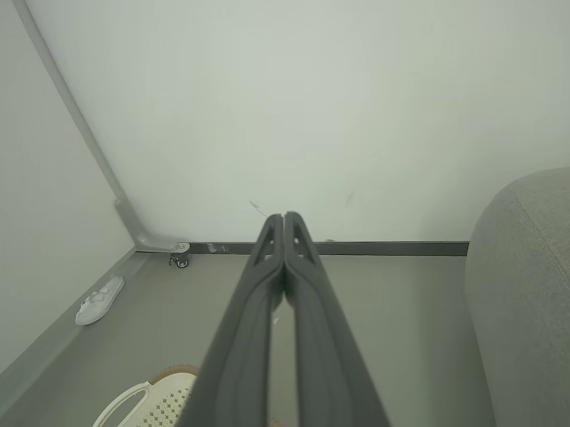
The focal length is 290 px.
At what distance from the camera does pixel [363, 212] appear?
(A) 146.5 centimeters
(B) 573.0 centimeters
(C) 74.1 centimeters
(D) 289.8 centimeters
C
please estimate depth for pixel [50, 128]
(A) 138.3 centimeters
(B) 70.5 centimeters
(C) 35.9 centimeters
B
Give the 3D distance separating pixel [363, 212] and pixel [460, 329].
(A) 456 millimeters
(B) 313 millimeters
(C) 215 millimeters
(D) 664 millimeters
B
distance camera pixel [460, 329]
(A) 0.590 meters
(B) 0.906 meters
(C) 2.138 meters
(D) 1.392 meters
A
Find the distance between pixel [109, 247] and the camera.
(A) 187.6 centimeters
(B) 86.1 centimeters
B
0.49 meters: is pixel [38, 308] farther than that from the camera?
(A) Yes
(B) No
A
